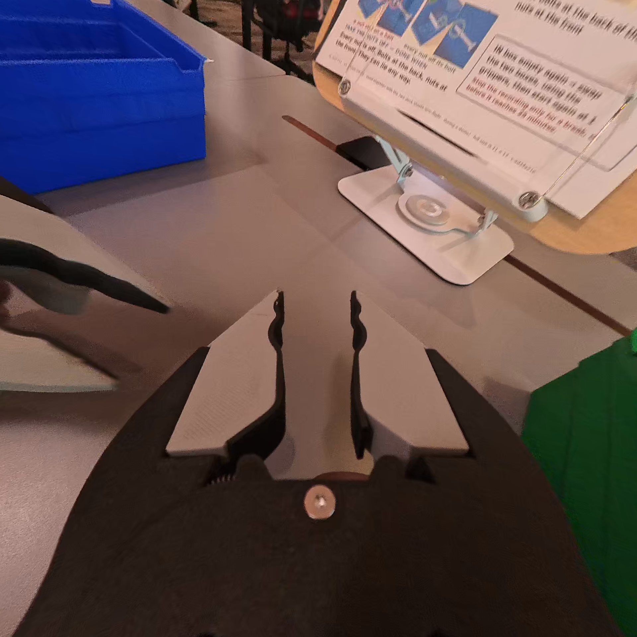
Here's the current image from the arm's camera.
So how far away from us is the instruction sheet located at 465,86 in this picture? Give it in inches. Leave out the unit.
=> 8.4
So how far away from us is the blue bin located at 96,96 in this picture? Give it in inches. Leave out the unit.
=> 9.4
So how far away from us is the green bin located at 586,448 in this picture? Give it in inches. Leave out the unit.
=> 5.9
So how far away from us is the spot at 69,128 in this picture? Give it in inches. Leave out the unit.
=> 9.6
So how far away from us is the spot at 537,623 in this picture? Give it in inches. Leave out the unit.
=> 1.5
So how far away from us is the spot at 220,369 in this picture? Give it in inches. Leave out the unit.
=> 3.3
